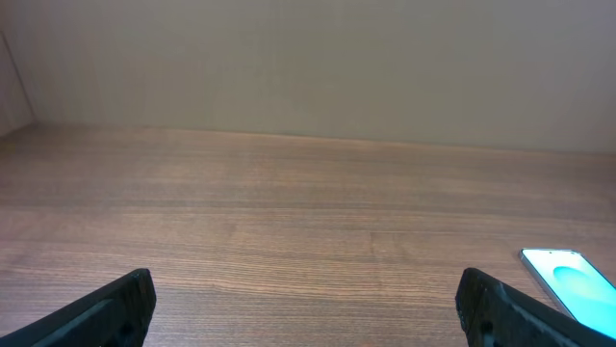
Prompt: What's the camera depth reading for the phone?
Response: 31.8 centimetres from the camera.

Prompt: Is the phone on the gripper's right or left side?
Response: Right, judging by the image.

